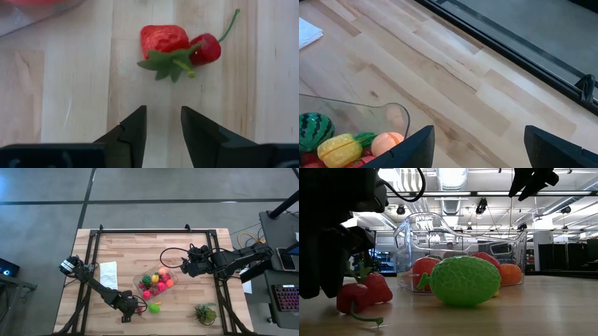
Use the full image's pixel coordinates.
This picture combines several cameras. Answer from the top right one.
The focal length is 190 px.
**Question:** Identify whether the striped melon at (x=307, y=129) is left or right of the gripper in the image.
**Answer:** left

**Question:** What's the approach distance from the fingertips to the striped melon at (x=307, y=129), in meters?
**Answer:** 0.143 m

